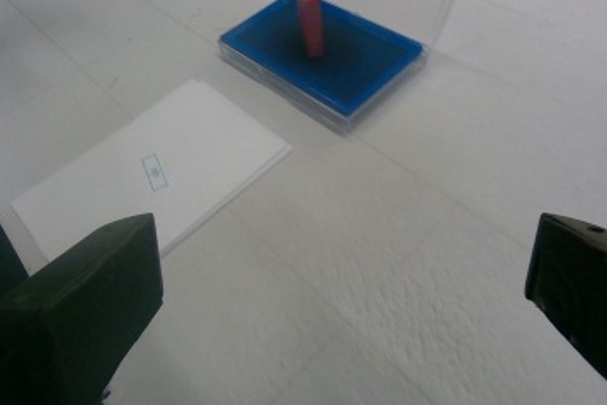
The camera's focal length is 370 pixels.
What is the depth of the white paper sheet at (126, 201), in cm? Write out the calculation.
Real span ≈ 15.1 cm
Edges: (47, 256), (249, 118)
Span in the image = √((249 − 47)² + (256 − 118)²) = 245 px
Distance = focal length × real span ÷ span in the image = 370 × 15.1 ÷ 245 = 22.8 cm
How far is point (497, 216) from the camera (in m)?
0.203
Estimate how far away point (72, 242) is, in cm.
22.0
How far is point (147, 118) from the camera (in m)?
0.270
